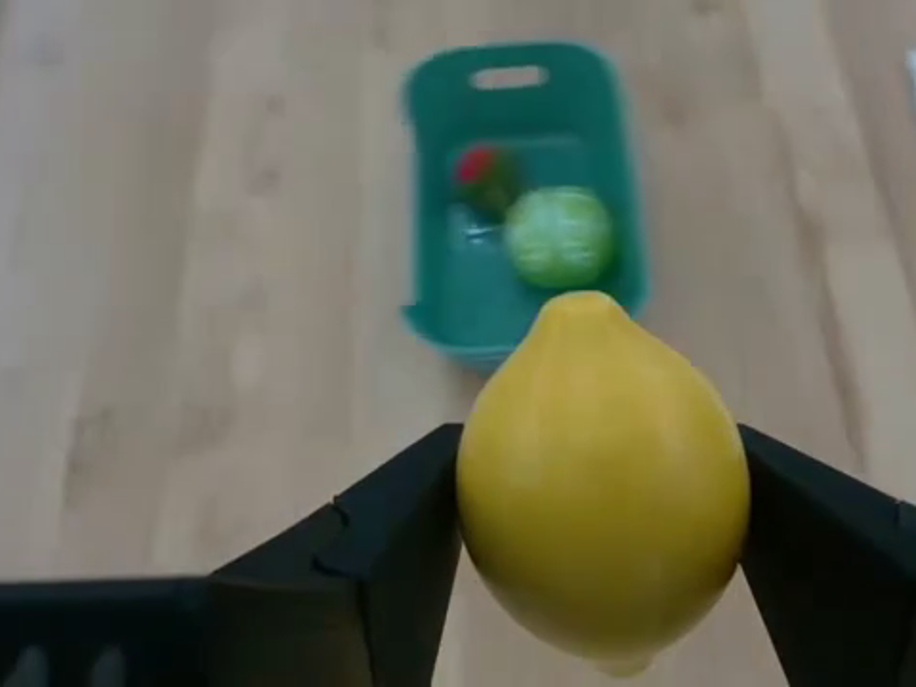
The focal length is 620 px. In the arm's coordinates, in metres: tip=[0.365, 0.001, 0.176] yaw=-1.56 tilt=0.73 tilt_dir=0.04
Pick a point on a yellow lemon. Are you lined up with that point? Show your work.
Yellow lemon: pixel (600, 500)
Where the gripper would land if lowered vertically: (600, 457)
Error right in the picture ≈ -0.002 m
Error up in the picture ≈ -0.012 m
Picture right, in the arm's axes = (cos(yaw), sin(yaw)) = (cos(-1.56), sin(-1.56)) = (0.011, -1.000)
Picture up, in the arm's axes = (-sin(yaw), cos(yaw)) = (1.000, 0.011)
Move = error right × picture right + error up × picture up = -0.002 × (0.011, -1.000) + (-0.012) × (1.000, 0.011) = (-0.012, 0.002) m
Target = tip + move = (0.365, 0.001) + (-0.012, 0.002) = (0.353, 0.003) m
Distance to move = √((-0.012)² + 0.002²) = 0.012 m
Lined up (within 0.02 m)? 0.012 < 0.02, so yes
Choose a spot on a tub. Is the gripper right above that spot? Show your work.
Tub: pixel (516, 197)
Where the gripper would land if lowered vertically: (600, 457)
Error right in the picture ≈ -0.029 m
Error up in the picture ≈ 0.167 m
Picture right, in the arm's axes = (cos(yaw), sin(yaw)) = (cos(-1.56), sin(-1.56)) = (0.011, -1.000)
Picture up, in the arm's axes = (-sin(yaw), cos(yaw)) = (1.000, 0.011)
Move = error right × picture right + error up × picture up = -0.029 × (0.011, -1.000) + 0.167 × (1.000, 0.011) = (0.167, 0.031) m
Target = tip + move = (0.365, 0.001) + (0.167, 0.031) = (0.532, 0.032) m
Distance to move = √(0.167² + 0.031²) = 0.170 m
Lined up (within 0.02 m)? 0.170 ≥ 0.02, so no
